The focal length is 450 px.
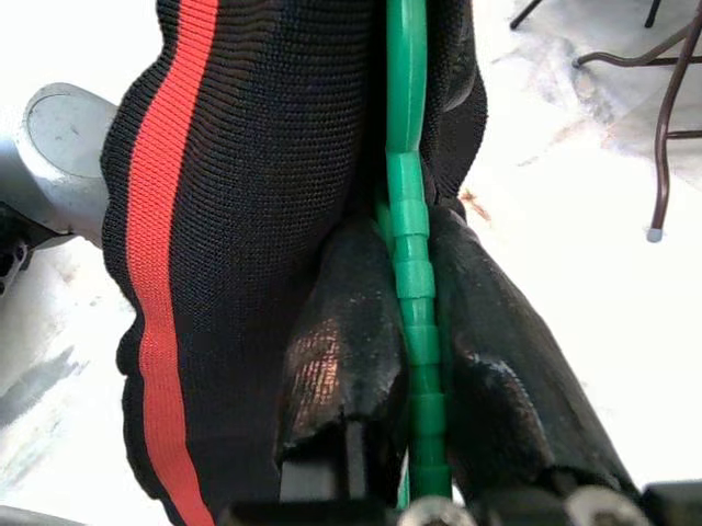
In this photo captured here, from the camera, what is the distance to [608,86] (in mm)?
1118

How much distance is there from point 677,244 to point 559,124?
0.372m

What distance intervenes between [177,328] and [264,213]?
42mm

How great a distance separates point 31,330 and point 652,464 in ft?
3.856

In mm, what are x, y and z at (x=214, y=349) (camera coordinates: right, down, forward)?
(-31, 21, 101)

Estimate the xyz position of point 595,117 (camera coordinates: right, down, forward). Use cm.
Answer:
(59.5, -33.7, 106.2)

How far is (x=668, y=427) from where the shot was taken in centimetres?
75.5

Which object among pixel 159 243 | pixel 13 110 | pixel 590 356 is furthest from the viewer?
pixel 590 356

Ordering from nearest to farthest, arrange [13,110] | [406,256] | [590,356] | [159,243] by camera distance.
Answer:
[406,256]
[159,243]
[13,110]
[590,356]

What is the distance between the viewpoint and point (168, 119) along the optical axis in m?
0.085

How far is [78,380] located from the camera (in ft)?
2.777

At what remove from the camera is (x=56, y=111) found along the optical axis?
20.3 centimetres

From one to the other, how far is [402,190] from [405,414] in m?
0.034

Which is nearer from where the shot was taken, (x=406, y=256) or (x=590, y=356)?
(x=406, y=256)

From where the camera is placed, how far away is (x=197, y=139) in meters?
0.080

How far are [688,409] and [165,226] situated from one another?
969 mm

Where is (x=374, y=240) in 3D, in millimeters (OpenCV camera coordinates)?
(4, -3, 74)

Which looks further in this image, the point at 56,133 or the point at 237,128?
the point at 56,133

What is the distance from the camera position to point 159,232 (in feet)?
0.297

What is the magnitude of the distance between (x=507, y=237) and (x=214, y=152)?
911 mm

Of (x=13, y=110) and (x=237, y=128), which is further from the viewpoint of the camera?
(x=13, y=110)

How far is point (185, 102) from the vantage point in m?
0.082

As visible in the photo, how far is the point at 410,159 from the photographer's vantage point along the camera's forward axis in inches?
2.87
